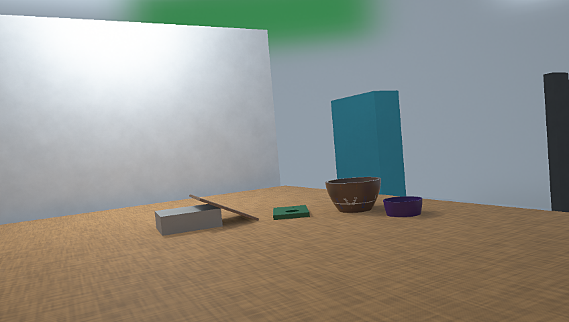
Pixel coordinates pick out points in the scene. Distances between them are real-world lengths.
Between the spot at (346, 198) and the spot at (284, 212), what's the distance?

10.3 cm

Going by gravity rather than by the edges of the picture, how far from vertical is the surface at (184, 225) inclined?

0 deg

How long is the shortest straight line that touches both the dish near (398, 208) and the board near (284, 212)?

11.8 cm

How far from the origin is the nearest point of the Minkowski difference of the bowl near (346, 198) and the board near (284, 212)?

4.2 cm

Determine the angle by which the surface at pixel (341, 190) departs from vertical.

12 deg

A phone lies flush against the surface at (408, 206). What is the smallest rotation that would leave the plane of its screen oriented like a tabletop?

82 deg

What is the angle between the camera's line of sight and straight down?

88 deg

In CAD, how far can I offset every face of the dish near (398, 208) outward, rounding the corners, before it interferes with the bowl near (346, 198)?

2.6 cm

